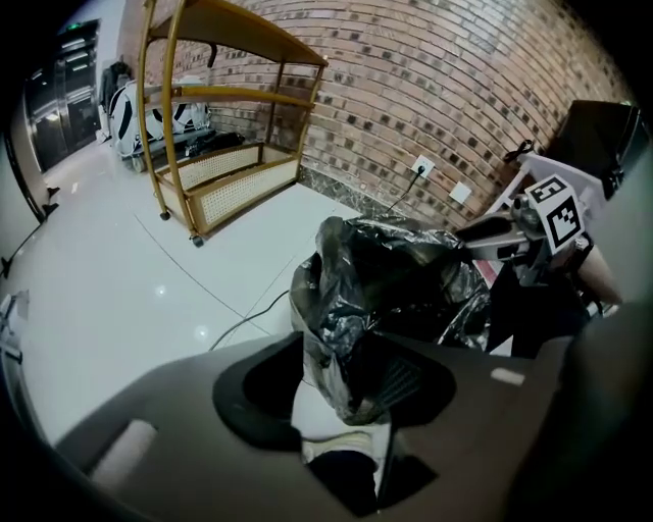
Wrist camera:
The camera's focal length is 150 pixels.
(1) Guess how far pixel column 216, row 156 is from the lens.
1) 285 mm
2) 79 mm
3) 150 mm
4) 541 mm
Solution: 4
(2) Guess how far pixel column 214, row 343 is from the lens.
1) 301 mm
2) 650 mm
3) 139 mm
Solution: 1
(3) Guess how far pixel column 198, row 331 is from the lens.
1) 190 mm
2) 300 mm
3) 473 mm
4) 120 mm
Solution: 2
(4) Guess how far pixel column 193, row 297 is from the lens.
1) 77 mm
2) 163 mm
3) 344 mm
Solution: 3
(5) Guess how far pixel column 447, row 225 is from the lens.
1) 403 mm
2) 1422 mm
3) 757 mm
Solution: 3
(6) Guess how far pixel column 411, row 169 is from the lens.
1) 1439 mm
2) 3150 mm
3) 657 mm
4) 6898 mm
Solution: 3
